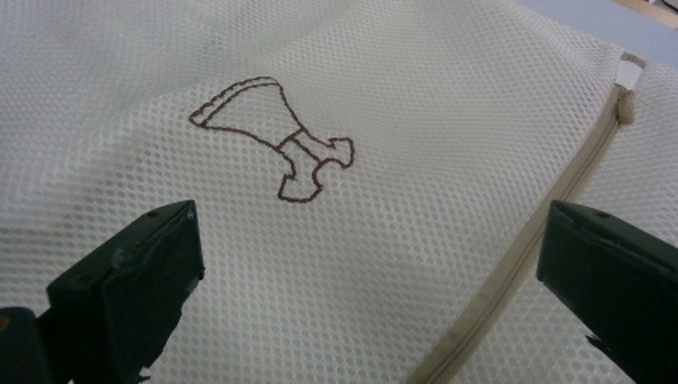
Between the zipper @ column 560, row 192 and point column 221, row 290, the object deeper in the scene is the zipper @ column 560, row 192.
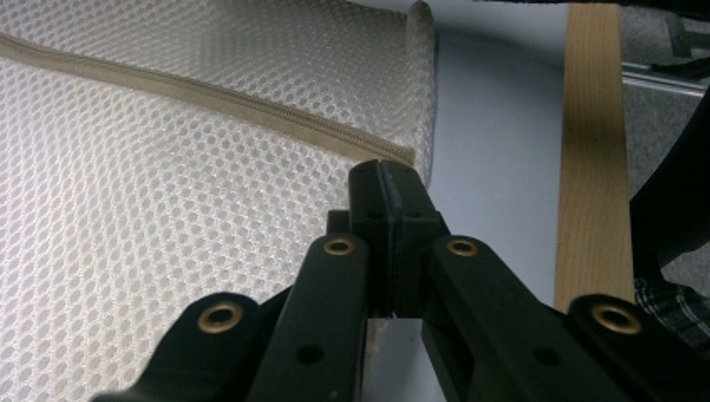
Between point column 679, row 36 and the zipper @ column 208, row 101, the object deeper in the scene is point column 679, row 36.
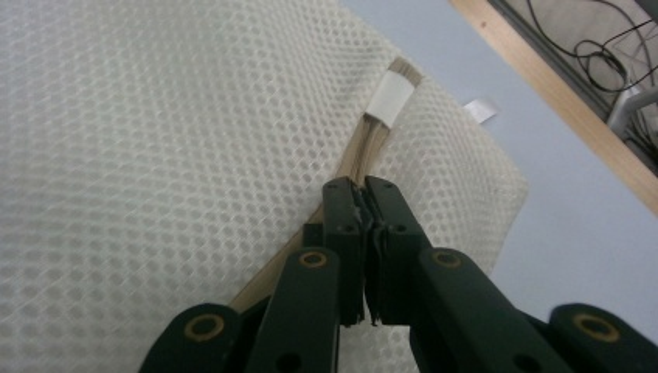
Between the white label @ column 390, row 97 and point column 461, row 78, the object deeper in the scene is point column 461, row 78.
